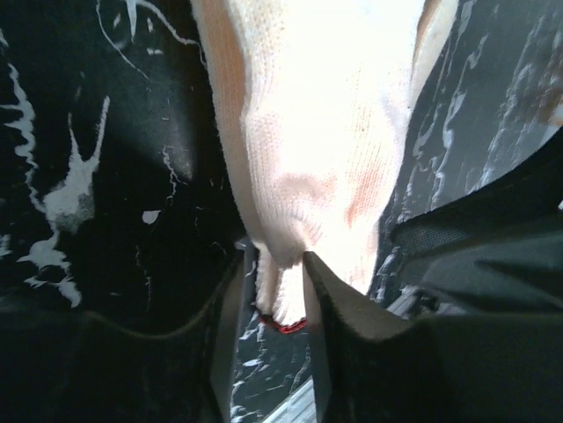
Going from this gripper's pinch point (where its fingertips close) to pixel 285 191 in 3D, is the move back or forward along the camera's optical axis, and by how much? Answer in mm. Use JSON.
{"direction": "back", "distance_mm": 30}

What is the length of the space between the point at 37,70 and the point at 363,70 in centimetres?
10.1

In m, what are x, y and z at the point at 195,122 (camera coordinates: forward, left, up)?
(0.110, 0.025, 0.029)

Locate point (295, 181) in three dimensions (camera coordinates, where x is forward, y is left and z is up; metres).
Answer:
(0.122, -0.007, 0.012)

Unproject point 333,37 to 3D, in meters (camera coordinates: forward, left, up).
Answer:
(0.109, -0.019, 0.056)

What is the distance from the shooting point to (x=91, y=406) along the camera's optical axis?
0.03 meters

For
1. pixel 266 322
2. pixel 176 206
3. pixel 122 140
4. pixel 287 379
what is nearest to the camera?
pixel 122 140

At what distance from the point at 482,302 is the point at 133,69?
0.18 metres

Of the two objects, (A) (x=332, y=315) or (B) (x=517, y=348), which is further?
(A) (x=332, y=315)

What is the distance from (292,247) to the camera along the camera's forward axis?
135mm

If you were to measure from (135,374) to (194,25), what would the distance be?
0.299 ft

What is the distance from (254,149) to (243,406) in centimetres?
18.2

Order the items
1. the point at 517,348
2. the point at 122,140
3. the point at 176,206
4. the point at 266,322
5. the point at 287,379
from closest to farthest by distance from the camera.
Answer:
1. the point at 517,348
2. the point at 122,140
3. the point at 176,206
4. the point at 266,322
5. the point at 287,379

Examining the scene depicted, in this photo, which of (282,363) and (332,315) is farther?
(282,363)

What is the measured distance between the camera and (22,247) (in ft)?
0.29

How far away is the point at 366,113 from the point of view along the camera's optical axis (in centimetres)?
13.4

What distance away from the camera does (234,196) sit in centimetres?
12.7

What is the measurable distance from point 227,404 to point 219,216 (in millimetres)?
66

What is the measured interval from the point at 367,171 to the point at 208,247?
0.240 feet

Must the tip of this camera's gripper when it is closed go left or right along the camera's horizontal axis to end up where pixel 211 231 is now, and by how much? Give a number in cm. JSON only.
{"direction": "left", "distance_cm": 2.4}

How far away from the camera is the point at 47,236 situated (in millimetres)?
93

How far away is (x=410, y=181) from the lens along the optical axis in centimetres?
24.7

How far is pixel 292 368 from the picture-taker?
24.7cm

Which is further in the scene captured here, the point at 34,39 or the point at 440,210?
the point at 440,210

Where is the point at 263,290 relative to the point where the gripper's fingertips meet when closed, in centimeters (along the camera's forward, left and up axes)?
(1.6, 0.5, -1.7)

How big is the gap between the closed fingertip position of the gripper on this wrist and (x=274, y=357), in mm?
101

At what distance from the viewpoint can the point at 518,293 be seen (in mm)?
161
